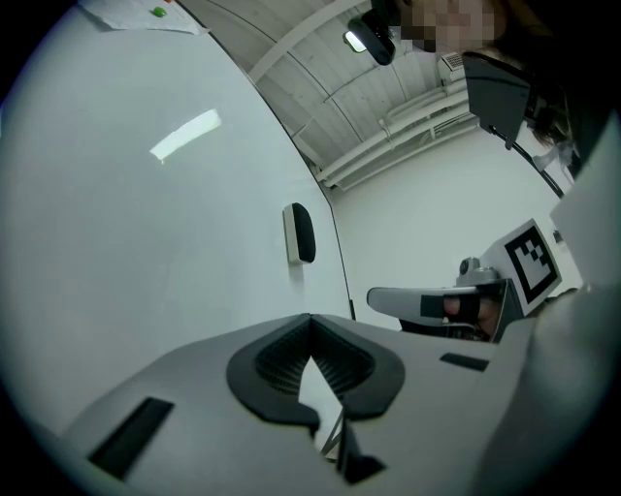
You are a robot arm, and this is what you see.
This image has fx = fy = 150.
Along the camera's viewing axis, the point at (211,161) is 142 mm out.
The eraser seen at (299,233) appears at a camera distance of 251 mm.
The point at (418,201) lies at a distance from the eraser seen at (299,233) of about 1663 mm.
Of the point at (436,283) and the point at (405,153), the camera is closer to the point at (436,283).
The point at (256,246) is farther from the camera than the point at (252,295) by 30 mm.
